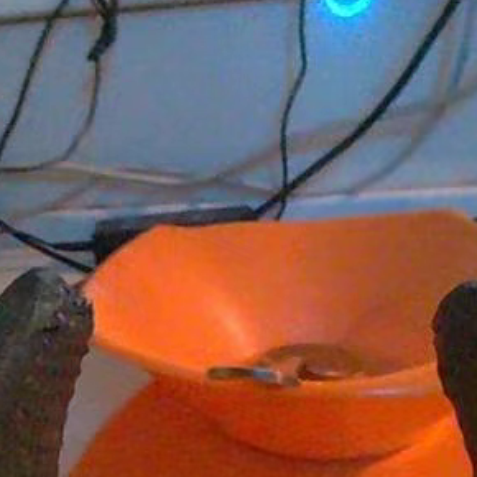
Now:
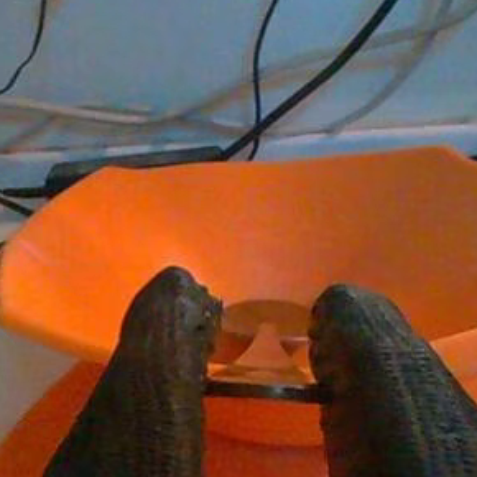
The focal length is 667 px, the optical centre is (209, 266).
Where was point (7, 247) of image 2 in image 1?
[85, 291]
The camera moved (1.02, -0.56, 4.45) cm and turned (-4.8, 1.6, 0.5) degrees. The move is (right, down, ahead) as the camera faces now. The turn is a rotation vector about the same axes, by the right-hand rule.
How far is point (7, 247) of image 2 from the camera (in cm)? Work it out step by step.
Match in image 1: (85, 291)
Lens distortion: small
Corrected for the turn = (85, 291) rotated by (4.8, -1.6, -0.5) degrees = (66, 236)
Disparity in x = 66 - 7 = 59 px
Pixels from centre = 66 - 209 = -143 px
Depth = (focal length · move right - pixels from centre · move ahead) / disparity = (667 · 1.02 - (-143) · 4.45) / 59 = (680.34 - (-636.35)) / 59 = 1316.69 / 59 = 22.3 cm
